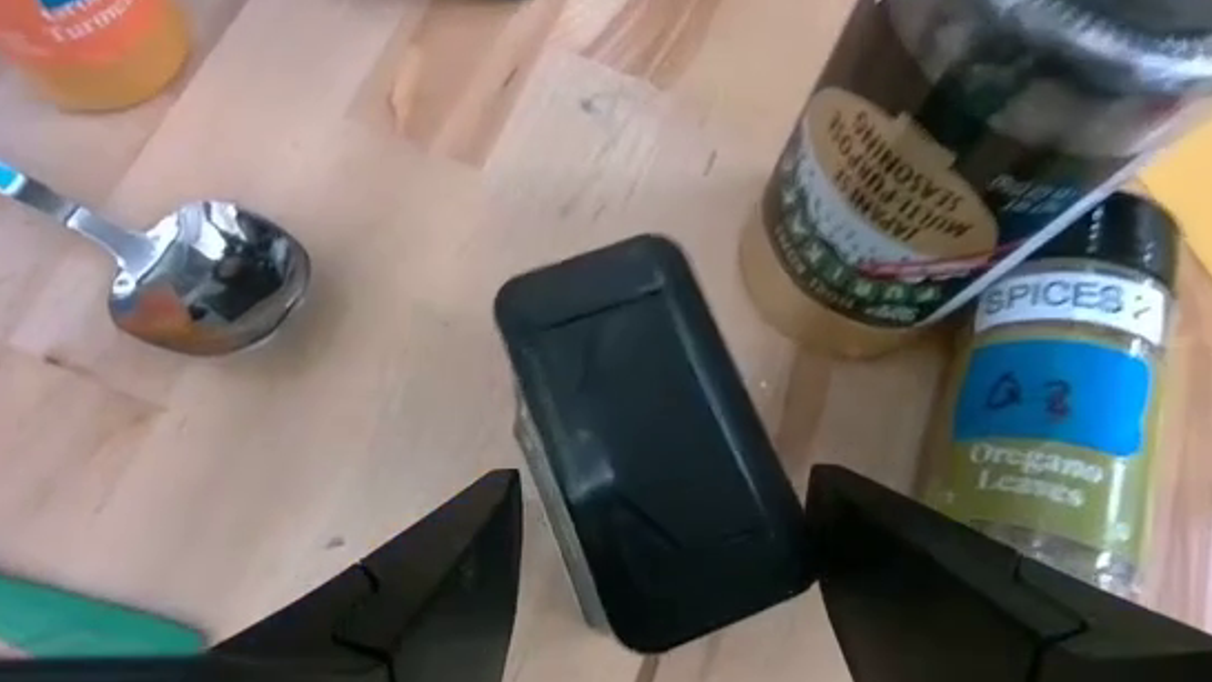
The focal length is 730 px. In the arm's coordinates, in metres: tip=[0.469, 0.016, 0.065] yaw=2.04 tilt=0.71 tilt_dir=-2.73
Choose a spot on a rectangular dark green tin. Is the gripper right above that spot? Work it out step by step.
Rectangular dark green tin: pixel (649, 443)
Spot straight below the gripper: (683, 509)
Offset right in the picture: about -0.006 m
Offset up in the picture: about 0.006 m
Picture right, in the arm's axes = (cos(yaw), sin(yaw)) = (cos(2.04), sin(2.04)) = (-0.452, 0.892)
Picture up, in the arm's axes = (-sin(yaw), cos(yaw)) = (-0.892, -0.452)
Move = offset right * picture right + offset up * picture up = -0.006 * (-0.452, 0.892) + 0.006 * (-0.892, -0.452) = (-0.003, -0.008) m
New position = tip + move = (0.469, 0.016) + (-0.003, -0.008) = (0.466, 0.008) m
Length of the move = sqrt((-0.003)^2 + (-0.008)^2) = 0.009 m
Lined up (within 0.02 m)? 0.009 < 0.02, so yes
